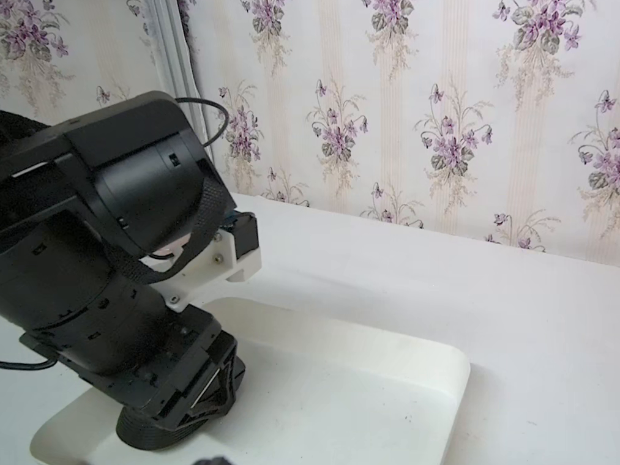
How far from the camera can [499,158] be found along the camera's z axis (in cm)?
55.7

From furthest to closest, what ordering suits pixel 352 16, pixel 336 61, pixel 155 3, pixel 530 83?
pixel 155 3 → pixel 336 61 → pixel 352 16 → pixel 530 83

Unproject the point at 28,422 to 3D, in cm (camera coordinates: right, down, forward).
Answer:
(-22.1, 14.6, 40.0)

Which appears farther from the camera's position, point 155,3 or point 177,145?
point 155,3

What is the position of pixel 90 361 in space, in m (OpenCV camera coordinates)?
(-0.125, 0.072, 0.284)

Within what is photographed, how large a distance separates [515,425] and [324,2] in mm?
606

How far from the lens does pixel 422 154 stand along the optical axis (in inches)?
24.90

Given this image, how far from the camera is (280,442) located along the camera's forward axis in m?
0.327

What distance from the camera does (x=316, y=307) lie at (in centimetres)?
48.6

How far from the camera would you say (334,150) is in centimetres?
73.3

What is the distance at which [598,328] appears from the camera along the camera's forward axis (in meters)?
0.365

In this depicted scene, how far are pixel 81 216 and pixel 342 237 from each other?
436 millimetres

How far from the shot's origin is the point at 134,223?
0.247m

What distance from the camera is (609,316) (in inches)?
14.93

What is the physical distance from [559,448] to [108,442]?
13.66 inches

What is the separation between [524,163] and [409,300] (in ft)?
0.849

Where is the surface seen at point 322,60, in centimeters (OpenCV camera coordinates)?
(2.8, -25.8, 68.8)

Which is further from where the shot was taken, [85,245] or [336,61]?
[336,61]

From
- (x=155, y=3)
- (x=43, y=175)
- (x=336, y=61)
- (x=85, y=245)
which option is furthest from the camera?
(x=155, y=3)

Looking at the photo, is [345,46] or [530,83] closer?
[530,83]

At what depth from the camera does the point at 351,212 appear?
754 mm

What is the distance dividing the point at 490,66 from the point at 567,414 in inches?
16.77

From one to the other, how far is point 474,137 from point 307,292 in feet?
1.038
